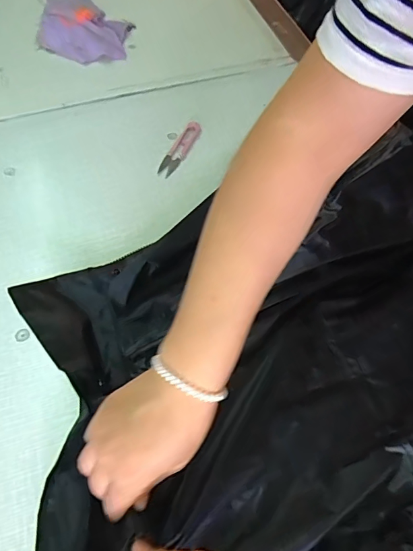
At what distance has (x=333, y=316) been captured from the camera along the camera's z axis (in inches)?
17.35

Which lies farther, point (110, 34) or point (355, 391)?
point (110, 34)

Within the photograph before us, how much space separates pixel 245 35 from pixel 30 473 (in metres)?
0.83

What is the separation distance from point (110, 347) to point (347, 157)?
0.29 metres

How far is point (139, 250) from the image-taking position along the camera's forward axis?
0.49 metres

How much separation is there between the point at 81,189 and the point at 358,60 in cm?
39.1

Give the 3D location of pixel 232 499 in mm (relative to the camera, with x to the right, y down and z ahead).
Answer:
(22, 187, 366)

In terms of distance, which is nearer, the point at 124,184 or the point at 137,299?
the point at 137,299

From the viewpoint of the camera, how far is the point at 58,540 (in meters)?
0.32

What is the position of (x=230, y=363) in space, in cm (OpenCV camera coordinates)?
(1.8, 6.3, 30.9)

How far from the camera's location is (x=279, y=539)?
13.52 inches

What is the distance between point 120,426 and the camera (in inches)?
12.07

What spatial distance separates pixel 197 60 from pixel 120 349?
0.60 meters

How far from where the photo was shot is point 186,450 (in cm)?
30.9

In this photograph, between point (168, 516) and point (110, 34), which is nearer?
point (168, 516)

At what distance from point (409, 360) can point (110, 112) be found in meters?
0.51

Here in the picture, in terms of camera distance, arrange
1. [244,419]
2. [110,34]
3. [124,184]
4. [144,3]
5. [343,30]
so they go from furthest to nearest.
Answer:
1. [144,3]
2. [110,34]
3. [124,184]
4. [244,419]
5. [343,30]

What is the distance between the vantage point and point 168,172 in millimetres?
550

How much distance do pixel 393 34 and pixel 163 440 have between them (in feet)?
0.95

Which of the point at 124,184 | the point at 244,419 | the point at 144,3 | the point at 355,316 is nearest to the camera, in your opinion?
the point at 244,419

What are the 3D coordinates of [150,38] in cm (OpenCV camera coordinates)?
(-10.2, -43.2, 74.2)

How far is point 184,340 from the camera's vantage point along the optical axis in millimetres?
303

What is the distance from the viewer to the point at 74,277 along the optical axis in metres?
0.45
